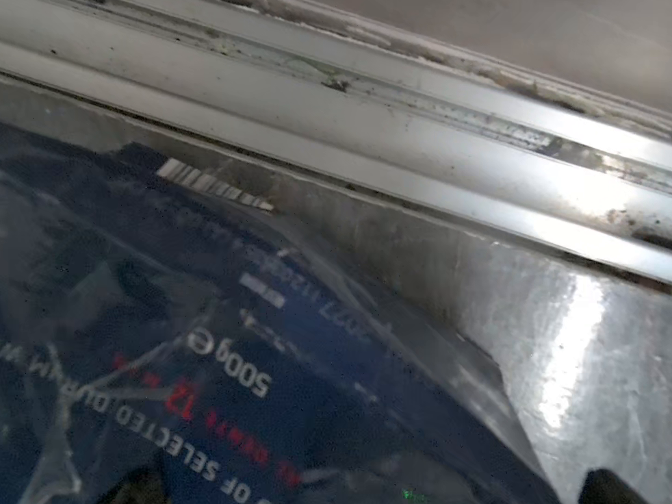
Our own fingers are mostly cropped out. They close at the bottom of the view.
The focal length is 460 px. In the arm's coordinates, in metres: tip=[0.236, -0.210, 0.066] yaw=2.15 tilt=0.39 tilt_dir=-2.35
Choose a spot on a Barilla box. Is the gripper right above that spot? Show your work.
Barilla box: pixel (80, 318)
Going straight down, the gripper lands at: (368, 487)
Error right in the picture ≈ -0.055 m
Error up in the picture ≈ 0.034 m
Picture right, in the arm's axes = (cos(yaw), sin(yaw)) = (cos(2.15), sin(2.15)) = (-0.547, 0.837)
Picture up, in the arm's axes = (-sin(yaw), cos(yaw)) = (-0.837, -0.547)
Move = error right × picture right + error up × picture up = -0.055 × (-0.547, 0.837) + 0.034 × (-0.837, -0.547) = (0.002, -0.065) m
New position = tip + move = (0.236, -0.210) + (0.002, -0.065) = (0.238, -0.275) m
Length of the move = √(0.002² + (-0.065)²) = 0.065 m
Lined up (within 0.02 m)? 0.065 ≥ 0.02, so no
